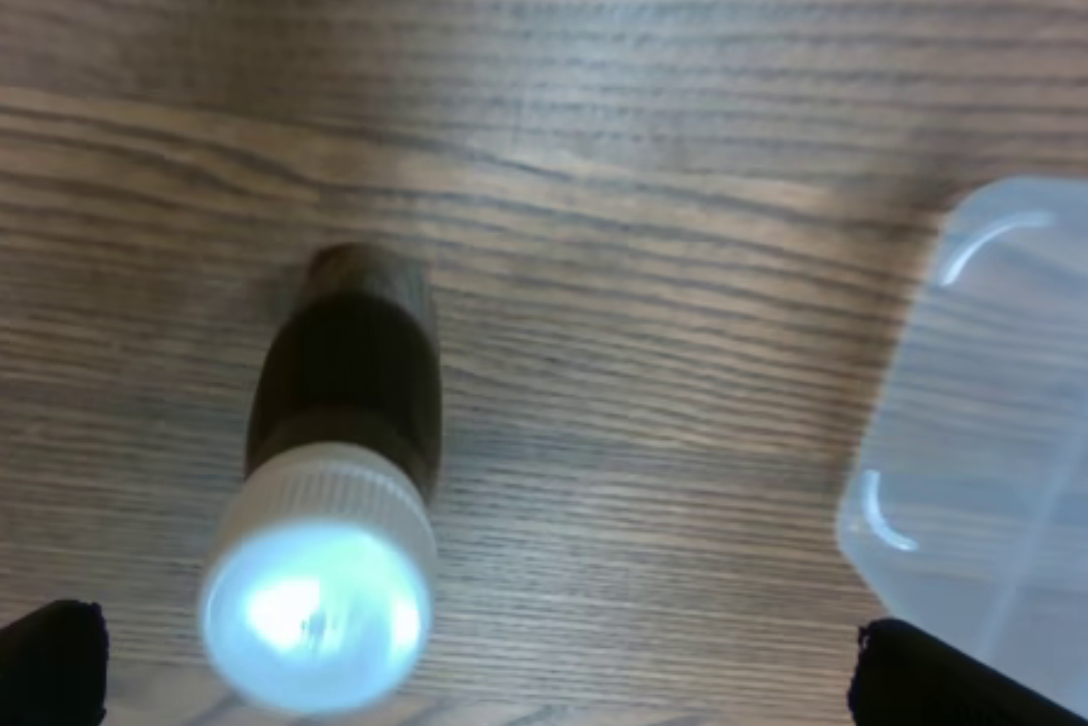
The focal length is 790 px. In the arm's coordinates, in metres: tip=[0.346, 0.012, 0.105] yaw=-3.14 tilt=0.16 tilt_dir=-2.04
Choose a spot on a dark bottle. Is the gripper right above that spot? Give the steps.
Dark bottle: at (315, 598)
Going straight down, the gripper lands at: (442, 364)
Error right in the picture ≈ -0.018 m
Error up in the picture ≈ 0.007 m, after correcting for the viewing angle (in raw pixels, the point is below the landing spot)
Picture right, in the arm's axes = (cos(yaw), sin(yaw)) = (cos(-3.14), sin(-3.14)) = (-1.000, -0.002)
Picture up, in the arm's axes = (-sin(yaw), cos(yaw)) = (0.002, -1.000)
Move = error right * picture right + error up * picture up = -0.018 * (-1.000, -0.002) + 0.007 * (0.002, -1.000) = (0.018, -0.007) m
Goal = tip + move = (0.346, 0.012) + (0.018, -0.007) = (0.364, 0.005) m
Distance to move = sqrt(0.018^2 + (-0.007)^2) = 0.019 m
Lined up (within 0.02 m)? 0.019 < 0.02, so yes
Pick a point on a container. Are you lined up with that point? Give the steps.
Container: at (1045, 504)
Going straight down, the gripper lands at: (442, 364)
Error right in the picture ≈ 0.178 m
Error up in the picture ≈ -0.045 m
Picture right, in the arm's axes = (cos(yaw), sin(yaw)) = (cos(-3.14), sin(-3.14)) = (-1.000, -0.002)
Picture up, in the arm's axes = (-sin(yaw), cos(yaw)) = (0.002, -1.000)
Move = error right * picture right + error up * picture up = 0.178 * (-1.000, -0.002) + (-0.045) * (0.002, -1.000) = (-0.178, 0.045) m
Goal = tip + move = (0.346, 0.012) + (-0.178, 0.045) = (0.168, 0.057) m
Distance to move = sqrt((-0.178)^2 + 0.045^2) = 0.184 m
Lined up (within 0.02 m)? 0.184 >= 0.02, so no
